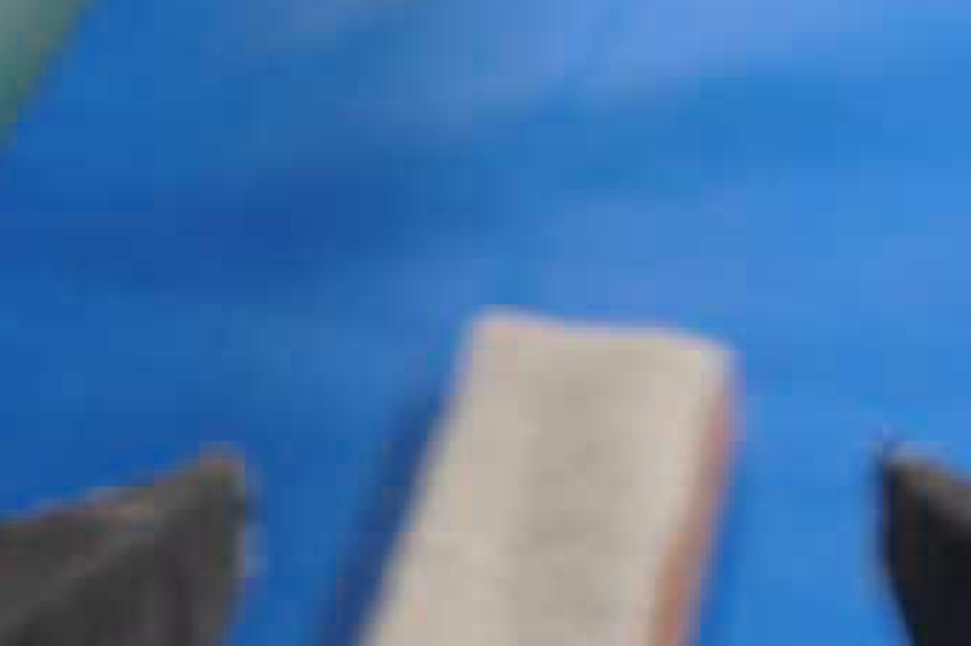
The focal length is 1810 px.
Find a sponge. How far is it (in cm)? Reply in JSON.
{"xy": [550, 564], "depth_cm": 33.5}
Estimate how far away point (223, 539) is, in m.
0.162
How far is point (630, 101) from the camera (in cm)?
47.8
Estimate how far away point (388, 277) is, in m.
0.447
